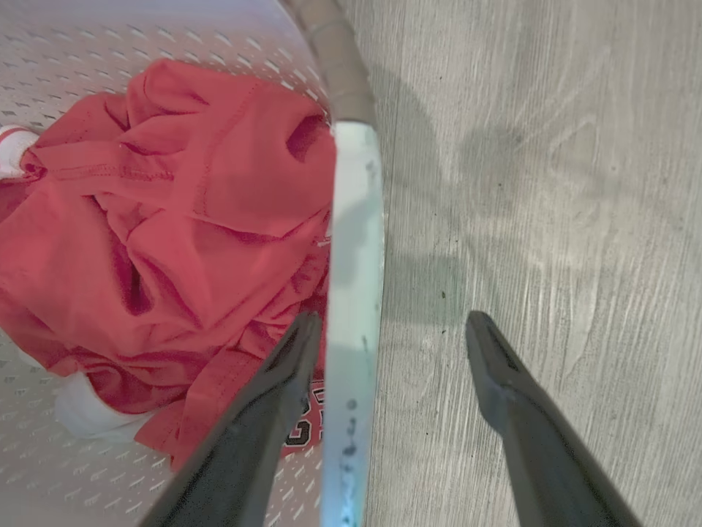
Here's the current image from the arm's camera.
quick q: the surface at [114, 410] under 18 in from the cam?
Yes.

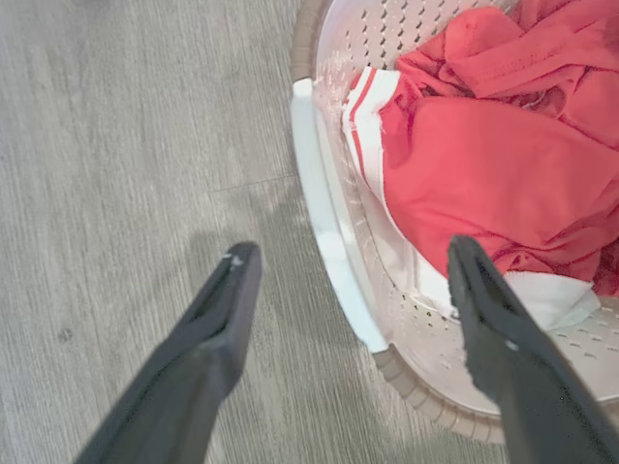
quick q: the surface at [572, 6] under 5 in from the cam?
No.

